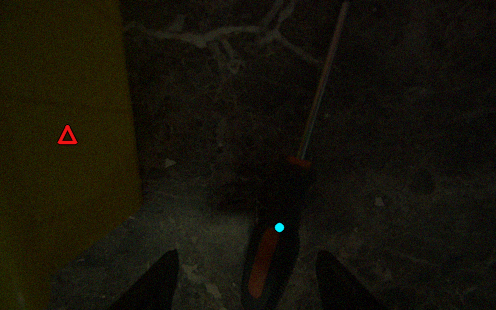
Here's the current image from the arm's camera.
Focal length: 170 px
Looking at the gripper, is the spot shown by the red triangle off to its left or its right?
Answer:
Left
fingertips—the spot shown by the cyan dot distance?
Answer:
1.0in
